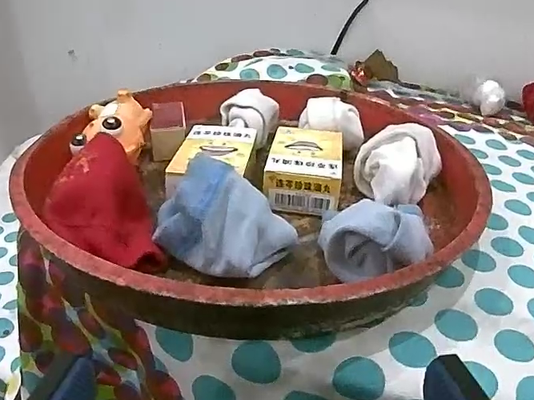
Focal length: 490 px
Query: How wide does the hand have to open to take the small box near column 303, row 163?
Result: About 5.1 cm.
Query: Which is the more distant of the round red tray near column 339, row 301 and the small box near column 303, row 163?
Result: The small box is farther.
